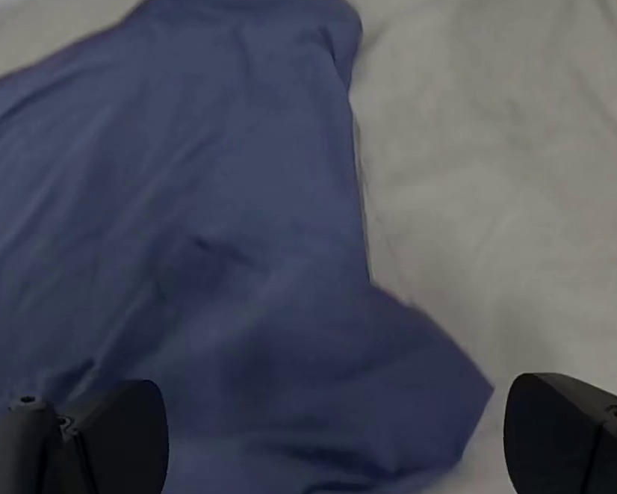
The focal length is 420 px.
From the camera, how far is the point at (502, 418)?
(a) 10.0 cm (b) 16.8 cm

(b) 16.8 cm

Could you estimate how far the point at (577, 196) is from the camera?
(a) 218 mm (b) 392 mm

(a) 218 mm

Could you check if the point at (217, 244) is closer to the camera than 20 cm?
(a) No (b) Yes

(a) No

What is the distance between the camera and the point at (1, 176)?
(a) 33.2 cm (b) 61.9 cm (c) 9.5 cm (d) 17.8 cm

(a) 33.2 cm

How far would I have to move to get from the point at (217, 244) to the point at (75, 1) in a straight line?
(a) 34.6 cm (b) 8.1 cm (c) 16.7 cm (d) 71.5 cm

(d) 71.5 cm

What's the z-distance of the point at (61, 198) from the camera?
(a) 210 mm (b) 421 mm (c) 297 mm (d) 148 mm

(c) 297 mm

